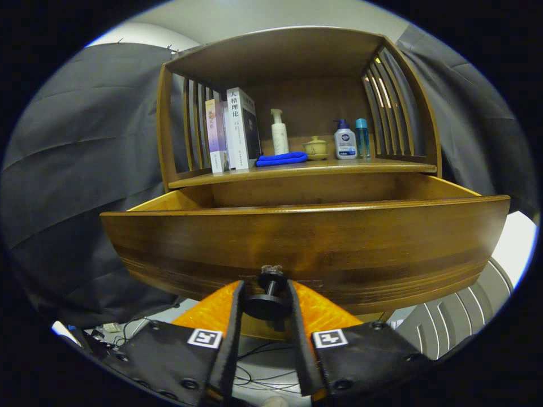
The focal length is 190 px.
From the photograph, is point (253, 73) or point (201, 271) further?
point (253, 73)

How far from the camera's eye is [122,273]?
65.3cm

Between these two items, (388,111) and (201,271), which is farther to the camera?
(388,111)

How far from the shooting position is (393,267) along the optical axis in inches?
4.84

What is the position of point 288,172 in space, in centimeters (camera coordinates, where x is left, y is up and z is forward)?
(-2.8, 6.0, 30.1)

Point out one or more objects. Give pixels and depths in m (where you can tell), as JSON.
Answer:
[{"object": "white pump bottle", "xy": [279, 133], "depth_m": 0.515}, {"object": "cabinet", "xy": [293, 56]}, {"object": "blue cloth", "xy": [281, 159], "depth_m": 0.482}, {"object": "drawer", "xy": [299, 243], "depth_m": 0.132}, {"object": "knob", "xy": [268, 298]}, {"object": "countertop", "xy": [401, 165], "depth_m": 0.254}]

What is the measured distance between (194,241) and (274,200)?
274mm

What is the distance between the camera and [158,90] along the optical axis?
11.55 inches

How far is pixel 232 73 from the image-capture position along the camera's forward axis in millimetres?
449

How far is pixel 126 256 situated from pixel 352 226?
28.8 centimetres

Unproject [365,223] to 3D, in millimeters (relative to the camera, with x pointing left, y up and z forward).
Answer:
(-65, -15, 116)

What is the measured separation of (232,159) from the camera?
1.631 ft

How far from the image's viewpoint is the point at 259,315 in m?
0.110

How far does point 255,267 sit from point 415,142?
43.9cm

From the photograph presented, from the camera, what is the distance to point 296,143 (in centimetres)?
61.1

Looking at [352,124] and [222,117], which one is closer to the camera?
[222,117]

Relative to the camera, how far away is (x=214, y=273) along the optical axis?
0.162m

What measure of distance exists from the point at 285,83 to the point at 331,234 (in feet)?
2.257
